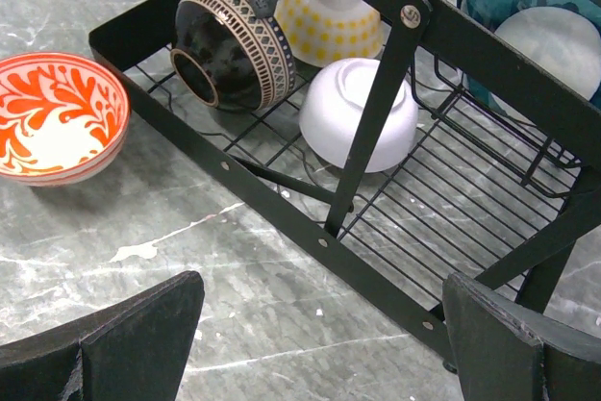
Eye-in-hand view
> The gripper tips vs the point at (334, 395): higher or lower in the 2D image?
Higher.
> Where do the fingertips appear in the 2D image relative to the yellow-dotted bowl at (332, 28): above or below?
Below.
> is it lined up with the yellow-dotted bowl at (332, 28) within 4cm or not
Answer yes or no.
No.
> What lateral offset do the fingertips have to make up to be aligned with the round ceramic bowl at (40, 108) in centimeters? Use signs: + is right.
-24.0
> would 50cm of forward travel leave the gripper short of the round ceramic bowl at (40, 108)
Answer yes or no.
No.
